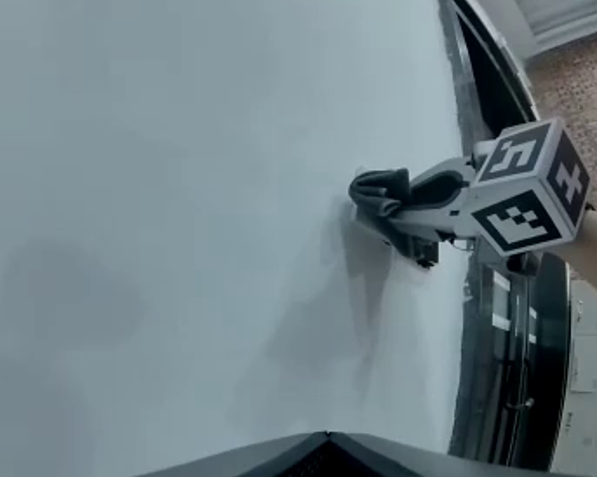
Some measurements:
How far off is the point at (321, 227) from whoever took this picture?
about 0.292 m
Distance, the point at (354, 82) to the point at (502, 89)?
about 1.476 m
Could you tell me how far apart the point at (321, 227) and the point at (270, 389) really are?
about 0.176 m
Tell me how far into the scene the point at (249, 324) sits, measured from the camera.
about 0.224 m
